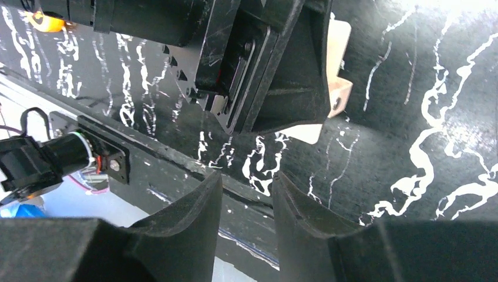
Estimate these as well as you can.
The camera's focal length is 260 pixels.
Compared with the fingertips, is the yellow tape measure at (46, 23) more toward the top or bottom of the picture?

top

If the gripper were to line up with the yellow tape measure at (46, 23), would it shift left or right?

left

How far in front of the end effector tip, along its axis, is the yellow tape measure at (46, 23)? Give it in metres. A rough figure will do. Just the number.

0.27

